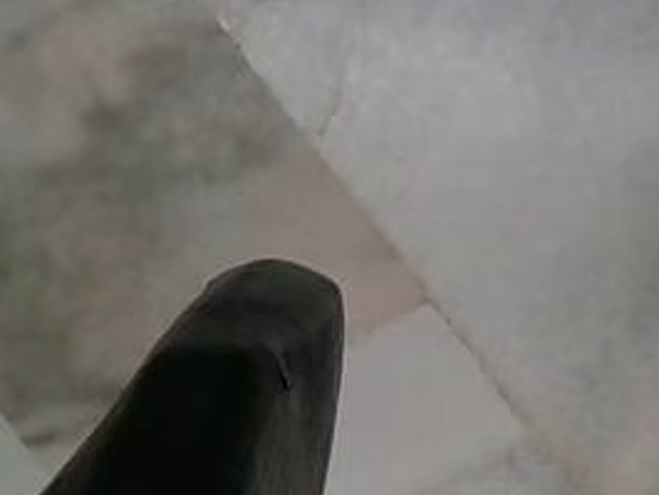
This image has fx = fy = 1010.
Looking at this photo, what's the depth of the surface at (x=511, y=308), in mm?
648 mm
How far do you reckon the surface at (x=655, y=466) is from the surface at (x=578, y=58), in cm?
26.7 cm
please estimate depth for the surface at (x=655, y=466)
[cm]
62.7 cm
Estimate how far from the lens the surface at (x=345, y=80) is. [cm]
66.8 cm
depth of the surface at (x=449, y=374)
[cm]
66.5 cm
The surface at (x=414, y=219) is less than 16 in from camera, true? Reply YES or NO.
NO
